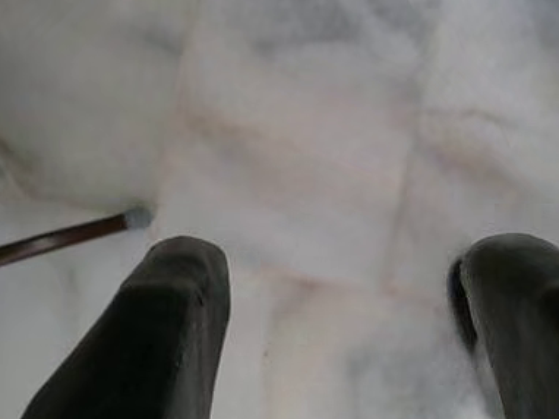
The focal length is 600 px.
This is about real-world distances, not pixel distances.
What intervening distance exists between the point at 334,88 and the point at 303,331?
0.875ft

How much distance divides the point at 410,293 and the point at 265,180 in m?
0.199

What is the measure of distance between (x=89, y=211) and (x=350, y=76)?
336 mm

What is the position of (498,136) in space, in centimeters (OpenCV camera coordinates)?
(22.8, -7.5, 60.9)

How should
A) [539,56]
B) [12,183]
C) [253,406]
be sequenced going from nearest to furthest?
1. [539,56]
2. [253,406]
3. [12,183]

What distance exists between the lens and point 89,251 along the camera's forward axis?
70.7cm

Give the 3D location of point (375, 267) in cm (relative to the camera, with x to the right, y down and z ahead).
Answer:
(10.4, 6.3, 63.6)

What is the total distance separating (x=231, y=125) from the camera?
2.178 ft

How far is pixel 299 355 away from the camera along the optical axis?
656 mm

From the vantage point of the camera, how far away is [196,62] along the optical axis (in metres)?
0.671

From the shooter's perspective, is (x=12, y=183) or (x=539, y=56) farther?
(x=12, y=183)

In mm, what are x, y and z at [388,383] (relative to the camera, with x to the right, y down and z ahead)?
(119, 189, 637)

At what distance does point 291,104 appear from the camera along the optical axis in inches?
25.59

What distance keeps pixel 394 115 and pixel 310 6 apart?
0.147 metres

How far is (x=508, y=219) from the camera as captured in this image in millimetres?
609

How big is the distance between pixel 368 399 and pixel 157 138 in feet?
1.225

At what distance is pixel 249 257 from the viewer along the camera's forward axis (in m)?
0.664

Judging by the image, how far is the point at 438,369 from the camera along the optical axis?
626mm

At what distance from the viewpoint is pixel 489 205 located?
61.2 cm

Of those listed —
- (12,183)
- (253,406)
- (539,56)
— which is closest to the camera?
(539,56)

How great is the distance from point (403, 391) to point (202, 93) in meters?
0.395

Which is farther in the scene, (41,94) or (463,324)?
(41,94)

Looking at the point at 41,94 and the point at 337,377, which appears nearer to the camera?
the point at 337,377
